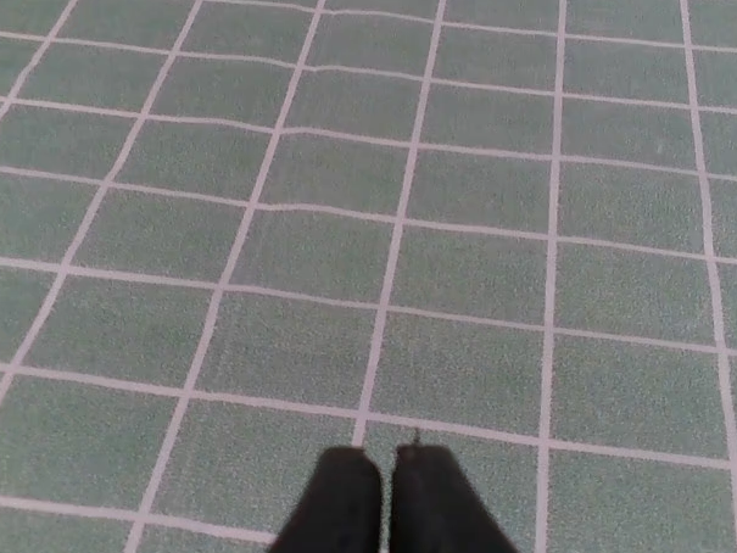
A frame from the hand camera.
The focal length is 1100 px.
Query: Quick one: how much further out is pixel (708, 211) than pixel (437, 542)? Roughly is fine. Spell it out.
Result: twenty-six centimetres
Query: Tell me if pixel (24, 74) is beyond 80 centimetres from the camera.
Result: no
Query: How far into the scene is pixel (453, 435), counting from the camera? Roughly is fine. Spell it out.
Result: twenty-nine centimetres
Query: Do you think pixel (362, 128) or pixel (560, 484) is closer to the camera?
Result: pixel (560, 484)
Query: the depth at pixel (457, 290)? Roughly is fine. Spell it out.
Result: thirty-two centimetres
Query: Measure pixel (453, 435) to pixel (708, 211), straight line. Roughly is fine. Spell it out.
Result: twelve centimetres
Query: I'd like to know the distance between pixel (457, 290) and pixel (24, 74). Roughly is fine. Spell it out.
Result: eighteen centimetres
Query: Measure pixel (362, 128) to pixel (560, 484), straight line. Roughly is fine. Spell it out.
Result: fifteen centimetres
